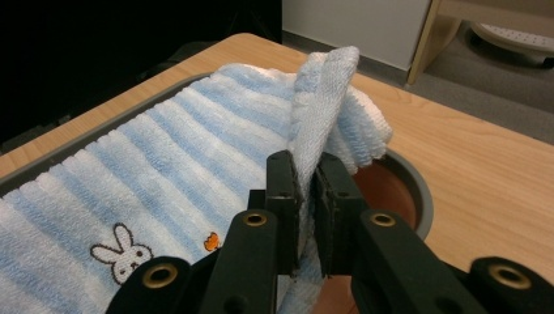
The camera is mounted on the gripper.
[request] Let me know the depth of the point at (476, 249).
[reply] 20.7 centimeters
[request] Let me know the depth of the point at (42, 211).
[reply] 11.2 centimeters
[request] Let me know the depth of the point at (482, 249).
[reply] 20.6 centimeters
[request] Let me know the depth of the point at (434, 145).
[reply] 27.6 centimeters
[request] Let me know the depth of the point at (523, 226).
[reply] 21.5 centimeters
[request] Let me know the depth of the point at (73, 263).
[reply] 10.8 centimeters
